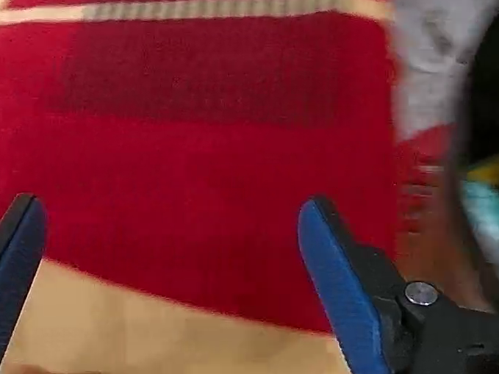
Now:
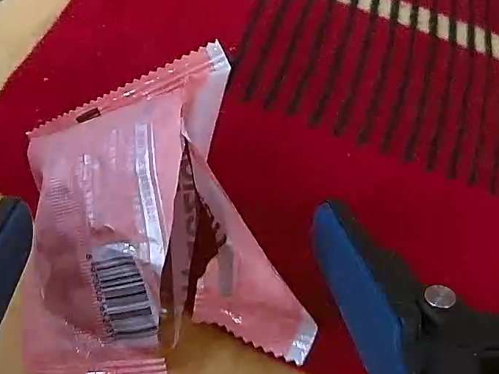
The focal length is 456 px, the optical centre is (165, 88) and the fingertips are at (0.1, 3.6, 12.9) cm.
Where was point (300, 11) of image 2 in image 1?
[115, 36]
